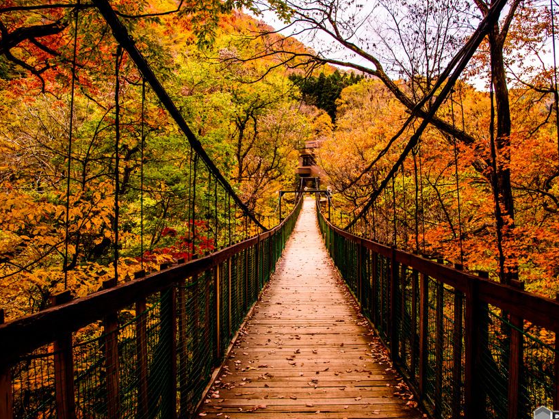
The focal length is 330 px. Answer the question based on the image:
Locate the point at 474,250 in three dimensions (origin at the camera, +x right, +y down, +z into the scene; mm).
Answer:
(3928, 822, 6319)

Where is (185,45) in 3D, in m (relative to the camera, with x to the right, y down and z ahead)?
(-2.02, -3.56, 7.21)

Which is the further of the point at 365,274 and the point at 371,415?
the point at 365,274

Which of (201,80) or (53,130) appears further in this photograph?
(201,80)

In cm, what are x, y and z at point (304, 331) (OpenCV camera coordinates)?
(33, 157, 425)

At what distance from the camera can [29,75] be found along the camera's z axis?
7801 millimetres

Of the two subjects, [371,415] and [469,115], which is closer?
[371,415]

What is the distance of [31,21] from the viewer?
5198 millimetres

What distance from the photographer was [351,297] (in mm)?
5888

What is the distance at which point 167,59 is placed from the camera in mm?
6889

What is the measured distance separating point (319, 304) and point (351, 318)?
2.97 feet

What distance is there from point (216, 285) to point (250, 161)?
14727mm

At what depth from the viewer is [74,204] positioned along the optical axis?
5.51m

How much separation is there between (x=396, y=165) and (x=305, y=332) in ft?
7.76

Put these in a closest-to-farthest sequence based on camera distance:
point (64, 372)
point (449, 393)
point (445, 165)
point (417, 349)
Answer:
point (64, 372) < point (449, 393) < point (417, 349) < point (445, 165)

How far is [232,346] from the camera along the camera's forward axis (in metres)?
3.70

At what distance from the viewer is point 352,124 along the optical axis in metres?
18.2

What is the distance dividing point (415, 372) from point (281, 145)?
15063mm

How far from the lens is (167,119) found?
7.83 meters

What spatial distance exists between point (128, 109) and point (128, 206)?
202cm

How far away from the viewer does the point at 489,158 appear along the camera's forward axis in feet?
18.4

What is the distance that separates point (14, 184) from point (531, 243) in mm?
9195

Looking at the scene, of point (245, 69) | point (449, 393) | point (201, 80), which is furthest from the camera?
point (245, 69)
